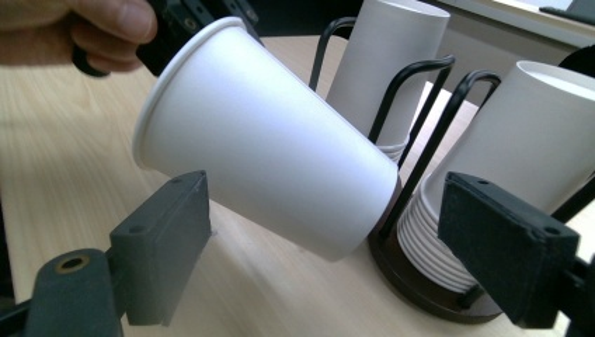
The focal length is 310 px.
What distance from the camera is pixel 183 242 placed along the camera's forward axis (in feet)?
0.245

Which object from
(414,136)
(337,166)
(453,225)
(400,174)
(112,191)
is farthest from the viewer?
(400,174)

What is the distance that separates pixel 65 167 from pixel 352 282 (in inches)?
8.93

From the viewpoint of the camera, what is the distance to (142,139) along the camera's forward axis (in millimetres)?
110

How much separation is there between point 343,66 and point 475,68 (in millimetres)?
1522

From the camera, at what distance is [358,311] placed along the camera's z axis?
186 millimetres

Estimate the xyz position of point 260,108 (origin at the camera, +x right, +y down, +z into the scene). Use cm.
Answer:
(-1.3, -2.1, 10.6)

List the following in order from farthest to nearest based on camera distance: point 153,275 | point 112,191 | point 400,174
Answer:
point 400,174 → point 112,191 → point 153,275

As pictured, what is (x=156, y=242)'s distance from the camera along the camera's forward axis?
0.205ft

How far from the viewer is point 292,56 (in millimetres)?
511

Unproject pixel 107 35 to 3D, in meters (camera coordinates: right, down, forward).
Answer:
(-0.099, -0.069, 0.159)

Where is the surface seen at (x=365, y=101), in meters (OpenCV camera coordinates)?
(0.046, -0.044, 0.203)

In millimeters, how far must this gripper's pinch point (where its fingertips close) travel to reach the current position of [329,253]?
31

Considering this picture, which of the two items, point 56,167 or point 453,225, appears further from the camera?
point 56,167

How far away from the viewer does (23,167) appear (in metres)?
0.221

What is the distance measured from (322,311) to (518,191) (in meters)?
0.125

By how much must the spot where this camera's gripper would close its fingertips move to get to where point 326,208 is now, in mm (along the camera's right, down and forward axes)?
(2, 8, 1)

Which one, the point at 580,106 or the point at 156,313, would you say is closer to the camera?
the point at 156,313

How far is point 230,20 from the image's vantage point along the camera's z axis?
0.114m

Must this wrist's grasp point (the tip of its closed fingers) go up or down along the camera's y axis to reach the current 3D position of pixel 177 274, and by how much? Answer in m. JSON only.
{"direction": "down", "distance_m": 0.019}

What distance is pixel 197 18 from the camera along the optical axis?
0.130 meters

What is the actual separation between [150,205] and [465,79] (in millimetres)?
167

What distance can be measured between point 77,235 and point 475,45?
1669mm

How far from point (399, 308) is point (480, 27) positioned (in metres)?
1.583

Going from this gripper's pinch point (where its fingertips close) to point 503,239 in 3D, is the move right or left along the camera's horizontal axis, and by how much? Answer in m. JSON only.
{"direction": "right", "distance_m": 0.039}

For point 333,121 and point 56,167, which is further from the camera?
point 56,167

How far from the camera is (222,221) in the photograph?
219 millimetres
